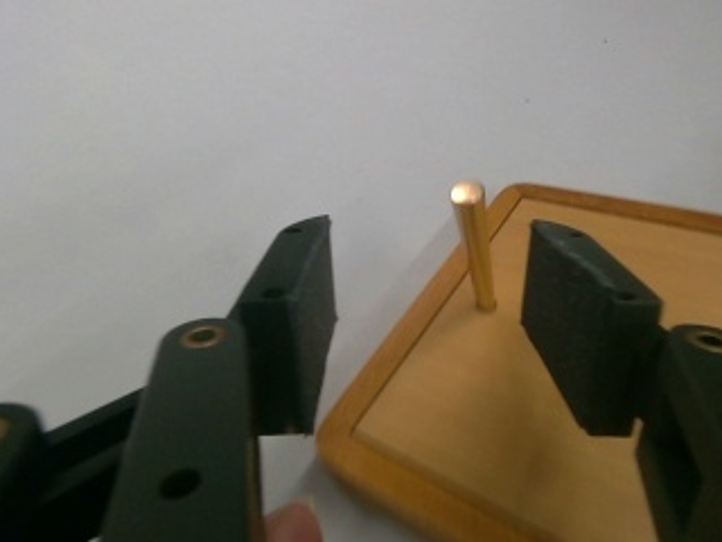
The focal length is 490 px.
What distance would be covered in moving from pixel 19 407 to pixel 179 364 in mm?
20

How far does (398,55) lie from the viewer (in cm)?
23.1

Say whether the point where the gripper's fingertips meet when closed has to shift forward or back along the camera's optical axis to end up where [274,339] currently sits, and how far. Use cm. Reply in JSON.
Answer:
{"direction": "back", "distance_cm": 2.4}

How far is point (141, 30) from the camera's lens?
8.19 inches

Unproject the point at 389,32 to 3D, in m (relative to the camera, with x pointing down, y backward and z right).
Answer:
(-0.116, -0.239, 0.014)

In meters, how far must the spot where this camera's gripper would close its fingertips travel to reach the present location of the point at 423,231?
0.074

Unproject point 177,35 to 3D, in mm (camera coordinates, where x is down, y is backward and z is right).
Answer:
(-99, -210, -77)

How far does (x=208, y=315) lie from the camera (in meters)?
0.149

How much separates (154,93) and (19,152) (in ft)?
0.164

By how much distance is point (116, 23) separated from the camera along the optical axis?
0.681 feet

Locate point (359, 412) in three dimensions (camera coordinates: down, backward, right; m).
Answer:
(0.038, -0.134, 0.000)

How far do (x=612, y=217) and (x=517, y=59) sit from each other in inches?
4.38

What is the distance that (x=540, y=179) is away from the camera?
8.05 inches

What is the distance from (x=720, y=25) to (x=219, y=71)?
330mm

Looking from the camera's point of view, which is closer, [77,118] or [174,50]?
[77,118]

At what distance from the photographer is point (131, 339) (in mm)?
141

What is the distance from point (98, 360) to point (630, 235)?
17.7 centimetres

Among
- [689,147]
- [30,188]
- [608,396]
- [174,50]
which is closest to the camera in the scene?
[608,396]

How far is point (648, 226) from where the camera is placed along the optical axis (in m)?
0.175

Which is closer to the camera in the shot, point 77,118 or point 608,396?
point 608,396

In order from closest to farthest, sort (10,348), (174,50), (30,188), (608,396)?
1. (608,396)
2. (10,348)
3. (30,188)
4. (174,50)

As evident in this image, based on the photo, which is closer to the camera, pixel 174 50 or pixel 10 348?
pixel 10 348

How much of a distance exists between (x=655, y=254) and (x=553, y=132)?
0.083m

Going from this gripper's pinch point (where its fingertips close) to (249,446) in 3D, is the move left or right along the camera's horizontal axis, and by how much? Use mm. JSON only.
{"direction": "left", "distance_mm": 26}

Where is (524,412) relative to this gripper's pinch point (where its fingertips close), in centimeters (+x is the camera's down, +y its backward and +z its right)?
(4.0, -1.4, 2.9)

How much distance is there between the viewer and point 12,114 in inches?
6.87

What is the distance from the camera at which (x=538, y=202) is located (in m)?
0.189
